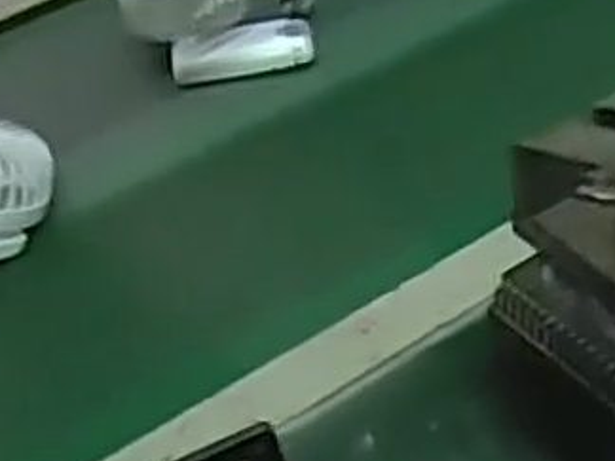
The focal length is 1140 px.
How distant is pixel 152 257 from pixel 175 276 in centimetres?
1.8

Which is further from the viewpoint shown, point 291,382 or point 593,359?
point 291,382

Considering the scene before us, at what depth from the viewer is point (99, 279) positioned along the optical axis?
0.685 metres

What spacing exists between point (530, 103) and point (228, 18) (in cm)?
21.7

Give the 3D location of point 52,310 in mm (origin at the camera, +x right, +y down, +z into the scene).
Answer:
(-150, 47, 672)

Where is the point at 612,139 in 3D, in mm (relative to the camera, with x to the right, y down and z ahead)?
(121, -36, 450)

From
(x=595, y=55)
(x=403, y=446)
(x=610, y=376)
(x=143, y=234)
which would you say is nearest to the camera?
(x=610, y=376)

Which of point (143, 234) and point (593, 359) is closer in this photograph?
point (593, 359)

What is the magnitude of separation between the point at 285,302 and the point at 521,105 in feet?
0.744

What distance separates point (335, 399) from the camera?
0.554 meters

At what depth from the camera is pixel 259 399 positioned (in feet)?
1.817

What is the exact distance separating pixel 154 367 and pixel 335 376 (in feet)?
0.527

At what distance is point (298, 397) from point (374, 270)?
0.629 ft

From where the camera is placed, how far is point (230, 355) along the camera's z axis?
701mm

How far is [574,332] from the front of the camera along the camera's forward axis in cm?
46.6

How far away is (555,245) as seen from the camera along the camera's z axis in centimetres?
48.5

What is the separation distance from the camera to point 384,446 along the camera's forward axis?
0.536 meters

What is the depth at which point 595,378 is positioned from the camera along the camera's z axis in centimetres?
46.0

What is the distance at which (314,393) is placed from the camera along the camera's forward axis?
0.556m

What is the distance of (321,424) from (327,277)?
0.623 feet

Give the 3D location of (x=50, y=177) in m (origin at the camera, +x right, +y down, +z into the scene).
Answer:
(-0.151, -0.031, 0.679)

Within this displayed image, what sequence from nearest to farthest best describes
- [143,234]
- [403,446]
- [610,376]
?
[610,376], [403,446], [143,234]

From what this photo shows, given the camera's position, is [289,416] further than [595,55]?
No
